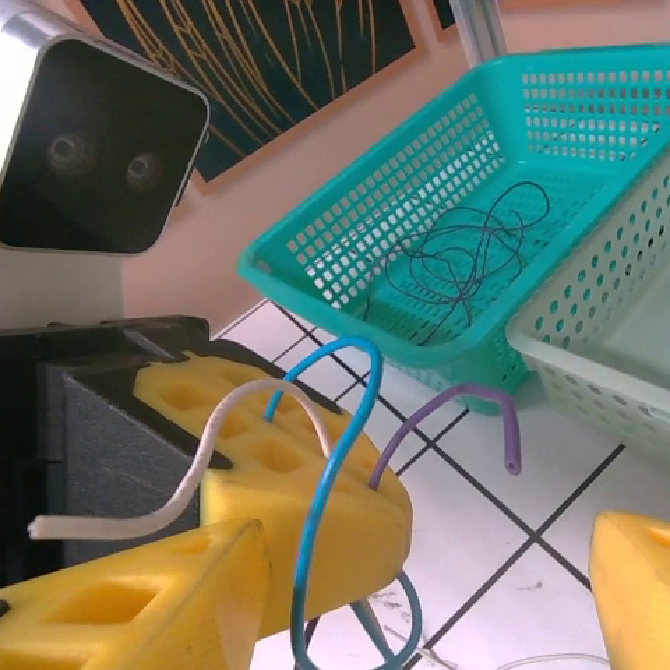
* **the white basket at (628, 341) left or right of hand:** right
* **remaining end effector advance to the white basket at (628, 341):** 10.6 inches
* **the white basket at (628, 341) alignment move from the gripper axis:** 5.6 inches to the right, 3.7 inches down
